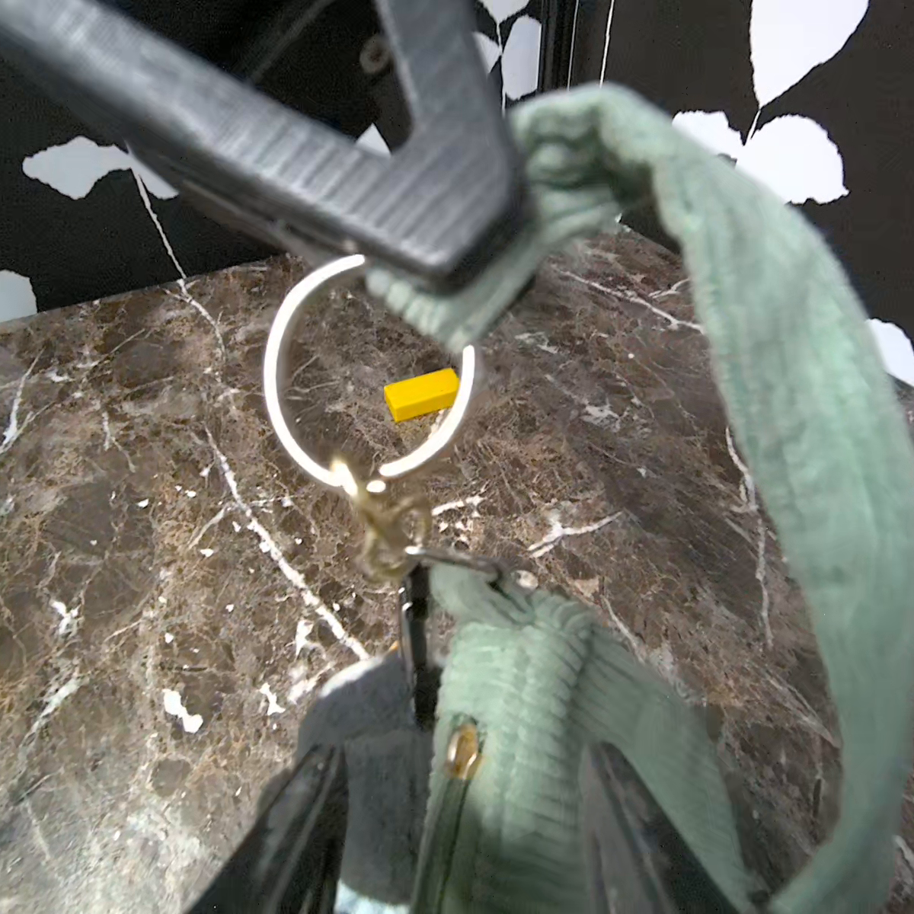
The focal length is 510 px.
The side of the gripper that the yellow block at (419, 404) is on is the left.
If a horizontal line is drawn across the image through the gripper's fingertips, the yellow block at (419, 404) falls above it.
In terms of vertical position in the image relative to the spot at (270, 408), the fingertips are further down.
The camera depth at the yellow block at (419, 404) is 398mm.
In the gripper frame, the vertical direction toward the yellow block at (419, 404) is down.
